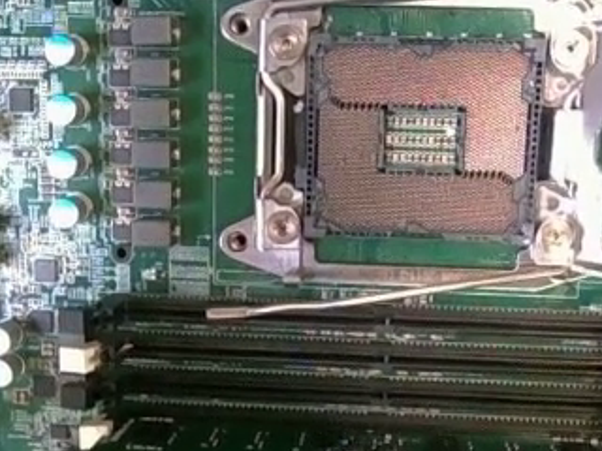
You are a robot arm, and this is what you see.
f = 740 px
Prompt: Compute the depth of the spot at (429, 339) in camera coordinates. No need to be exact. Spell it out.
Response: one hundred ninety-six millimetres

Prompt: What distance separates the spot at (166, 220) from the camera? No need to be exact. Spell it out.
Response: one hundred ninety-four millimetres

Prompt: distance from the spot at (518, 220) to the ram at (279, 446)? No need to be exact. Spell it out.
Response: eighty-three millimetres

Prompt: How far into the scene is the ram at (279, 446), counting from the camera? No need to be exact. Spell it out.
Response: one hundred eighty-five millimetres

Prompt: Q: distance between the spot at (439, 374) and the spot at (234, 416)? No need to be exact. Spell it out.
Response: fifty-seven millimetres

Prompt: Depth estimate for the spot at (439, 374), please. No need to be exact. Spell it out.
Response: one hundred ninety-seven millimetres

